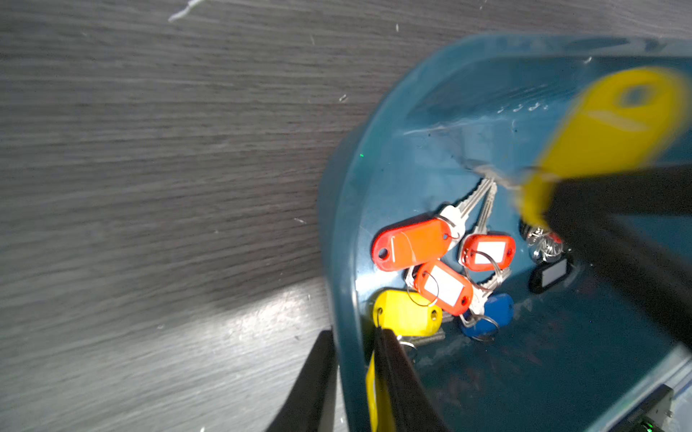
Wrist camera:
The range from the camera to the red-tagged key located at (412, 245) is 124 millimetres.
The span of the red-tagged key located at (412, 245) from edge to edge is 21 millimetres.
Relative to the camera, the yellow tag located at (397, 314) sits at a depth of 127 millimetres.
